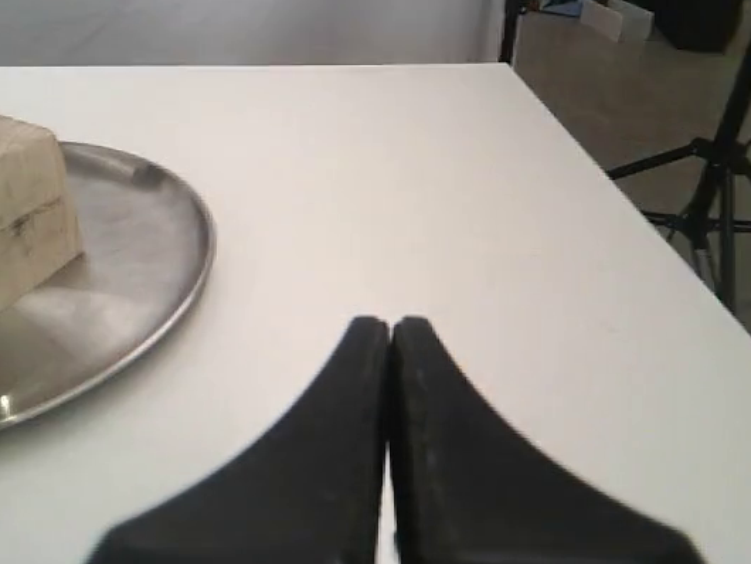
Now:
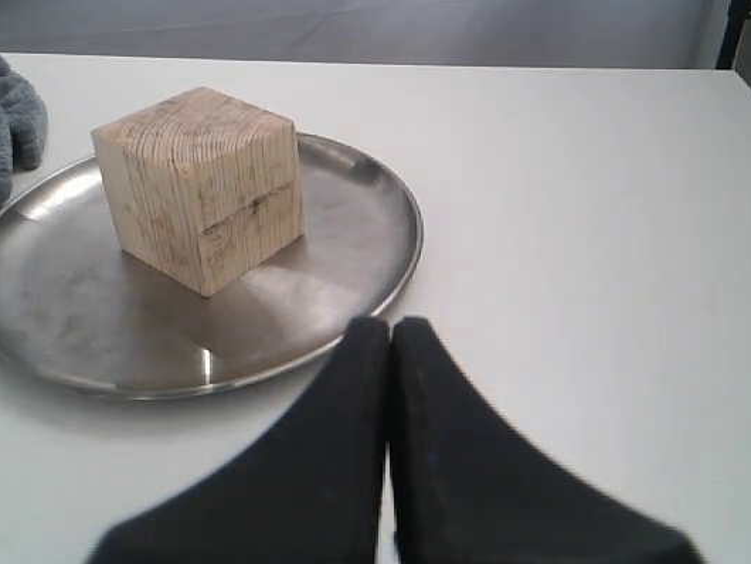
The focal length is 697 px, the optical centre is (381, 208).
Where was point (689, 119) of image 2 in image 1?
[468, 108]
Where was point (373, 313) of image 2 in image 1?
[162, 327]
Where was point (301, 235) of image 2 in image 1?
[80, 253]
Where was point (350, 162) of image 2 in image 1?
[130, 169]
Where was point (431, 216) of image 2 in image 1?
[225, 219]
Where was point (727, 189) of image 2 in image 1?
[502, 170]
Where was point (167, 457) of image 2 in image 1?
out of view
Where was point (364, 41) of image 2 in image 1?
[158, 42]
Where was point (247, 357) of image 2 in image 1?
[25, 389]
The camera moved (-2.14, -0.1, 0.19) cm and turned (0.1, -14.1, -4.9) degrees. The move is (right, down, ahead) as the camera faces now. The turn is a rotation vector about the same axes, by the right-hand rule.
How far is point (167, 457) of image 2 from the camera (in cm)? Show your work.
Same point in image 1: out of view, so can't triangulate
Depth: about 30.8 cm
